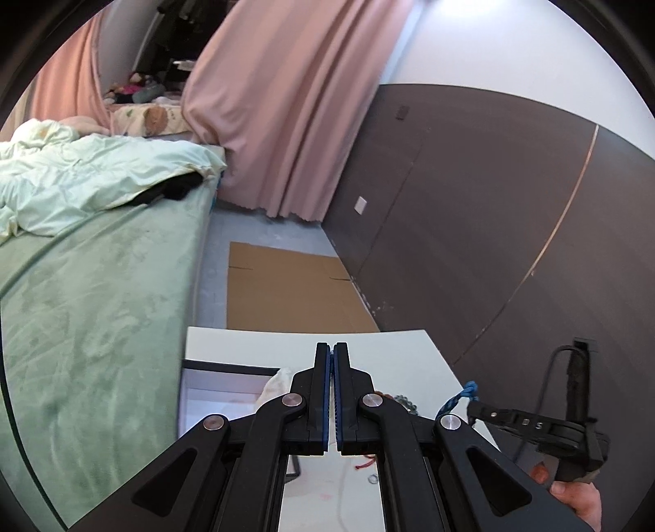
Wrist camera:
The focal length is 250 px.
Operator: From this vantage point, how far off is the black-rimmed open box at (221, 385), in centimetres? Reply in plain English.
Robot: Its depth is about 23.5 cm.
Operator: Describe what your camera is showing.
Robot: A wide-angle view of a bedroom shows a black gripper reaching over a white table, with a green-covered bed on the left, pink curtains at the back and a dark panelled wall on the right.
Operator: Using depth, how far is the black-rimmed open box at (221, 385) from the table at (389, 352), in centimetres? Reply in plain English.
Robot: My estimate is 27.4 cm.
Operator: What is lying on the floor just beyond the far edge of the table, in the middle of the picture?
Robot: It's a flat piece of brown cardboard.
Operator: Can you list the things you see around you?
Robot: I can see a bed with green bedding, pink curtains, a white table, an open box, flattened cardboard on the floor, a dark wall and a hand holding a black device.
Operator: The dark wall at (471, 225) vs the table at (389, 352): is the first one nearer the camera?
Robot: Nope.
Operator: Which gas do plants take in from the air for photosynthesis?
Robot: Carbon dioxide
